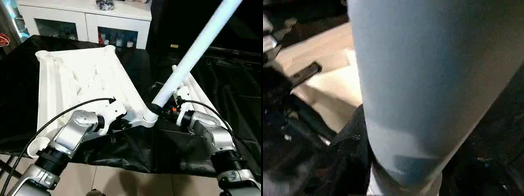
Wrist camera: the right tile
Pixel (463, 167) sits 6.9 centimeters from the camera.
